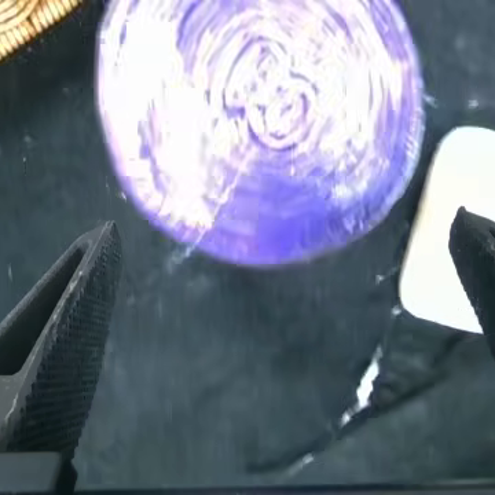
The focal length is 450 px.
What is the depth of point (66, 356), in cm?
8.4
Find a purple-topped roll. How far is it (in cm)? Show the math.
Position in the image: (260, 90)
Edges: (106, 133), (421, 133)
Apparent span = 421 - 106 = 315 px
Real span ≈ 5.9 cm
Distance from the camera = focal length · real span / apparent span = 450 · 5.9 / 315 = 8.4 cm
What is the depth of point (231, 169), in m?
0.08
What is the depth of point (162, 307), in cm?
19.9
